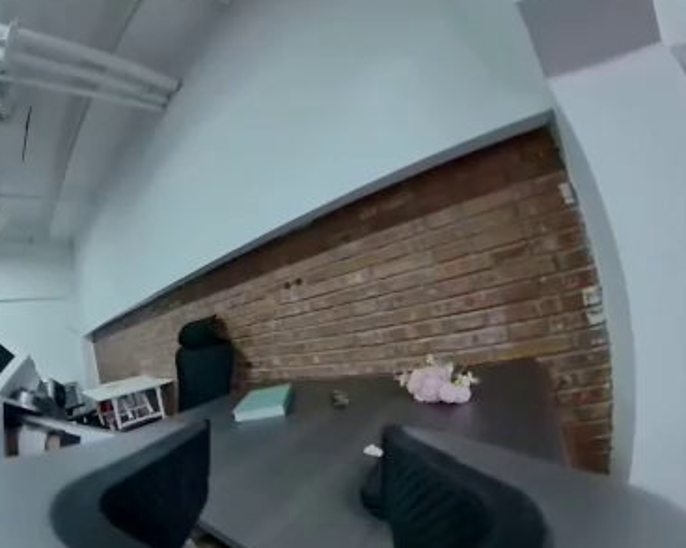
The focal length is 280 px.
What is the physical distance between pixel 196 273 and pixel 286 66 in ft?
3.890

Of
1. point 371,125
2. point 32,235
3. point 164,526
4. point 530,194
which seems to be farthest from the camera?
point 32,235

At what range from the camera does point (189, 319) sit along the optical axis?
1703 mm

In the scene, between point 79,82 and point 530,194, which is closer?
point 530,194

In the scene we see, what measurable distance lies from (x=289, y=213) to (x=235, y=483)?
0.923 metres

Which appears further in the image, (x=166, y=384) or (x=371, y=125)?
(x=166, y=384)

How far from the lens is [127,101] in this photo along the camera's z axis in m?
1.531

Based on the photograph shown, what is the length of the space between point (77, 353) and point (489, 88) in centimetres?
525.2

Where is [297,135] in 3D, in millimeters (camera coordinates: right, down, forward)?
(-171, -566, 1065)

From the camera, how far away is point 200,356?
1.387 meters

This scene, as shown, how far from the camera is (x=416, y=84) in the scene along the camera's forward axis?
83.4cm

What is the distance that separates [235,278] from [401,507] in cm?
150.6

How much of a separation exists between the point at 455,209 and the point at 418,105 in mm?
358

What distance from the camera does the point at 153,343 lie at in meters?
2.016

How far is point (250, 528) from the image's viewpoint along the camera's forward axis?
30.4cm

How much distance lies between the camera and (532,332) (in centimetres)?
80.2

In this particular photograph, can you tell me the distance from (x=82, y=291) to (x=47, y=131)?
7.662ft

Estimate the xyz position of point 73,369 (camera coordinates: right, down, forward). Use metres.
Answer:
(-3.949, 1.434, 2.870)

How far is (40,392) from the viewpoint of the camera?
11.4 centimetres

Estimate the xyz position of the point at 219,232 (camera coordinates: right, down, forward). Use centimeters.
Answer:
(-62.0, -21.8, 131.5)

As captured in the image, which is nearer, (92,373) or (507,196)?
(507,196)

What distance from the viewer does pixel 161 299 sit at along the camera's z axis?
1.911 m

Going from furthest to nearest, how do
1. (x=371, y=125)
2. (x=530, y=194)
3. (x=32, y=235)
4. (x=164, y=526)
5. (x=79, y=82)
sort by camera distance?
(x=32, y=235) > (x=79, y=82) > (x=371, y=125) > (x=530, y=194) > (x=164, y=526)
